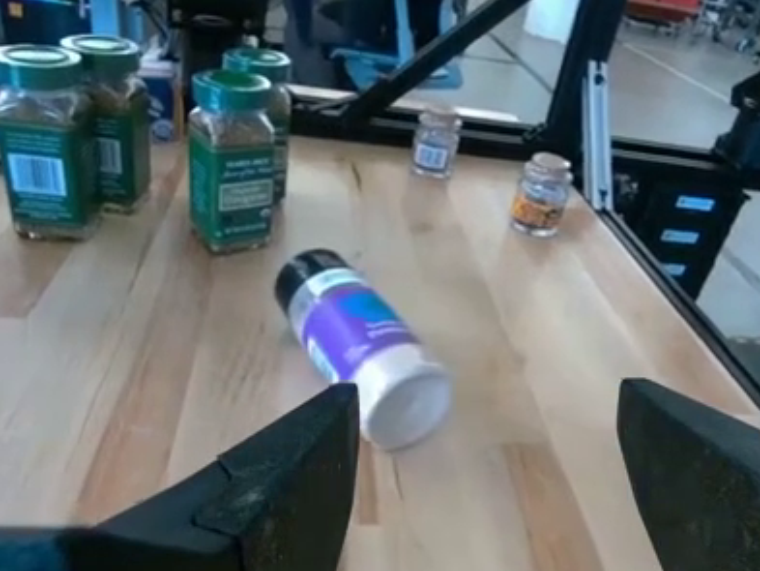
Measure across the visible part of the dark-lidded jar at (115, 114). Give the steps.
Physical span ≈ 10.8 cm
Edge pixels: (97, 35), (137, 205)
Span in the image = √((137 - 97)² + (205 - 35)²) = 175 px
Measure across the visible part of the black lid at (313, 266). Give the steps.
Physical span ≈ 3.8 cm
Edge pixels: (276, 294), (334, 252)
Span in the image = √((334 - 276)² + (294 - 252)²) = 72 px
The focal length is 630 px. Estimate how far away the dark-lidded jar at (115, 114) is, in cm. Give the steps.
Depth = focal length · physical span / span in the image = 630 · 10.8 / 175 = 38.9 cm
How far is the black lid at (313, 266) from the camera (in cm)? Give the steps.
Depth = focal length · physical span / span in the image = 630 · 3.8 / 72 = 33.2 cm
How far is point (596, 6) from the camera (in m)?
0.582
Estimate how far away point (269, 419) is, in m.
0.292
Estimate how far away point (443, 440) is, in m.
0.301
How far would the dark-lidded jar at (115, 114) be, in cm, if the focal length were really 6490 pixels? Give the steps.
Depth = focal length · physical span / span in the image = 6490 · 10.8 / 175 = 400.5 cm
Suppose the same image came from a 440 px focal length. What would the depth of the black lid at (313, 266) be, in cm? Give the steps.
Depth = focal length · physical span / span in the image = 440 · 3.8 / 72 = 23.2 cm
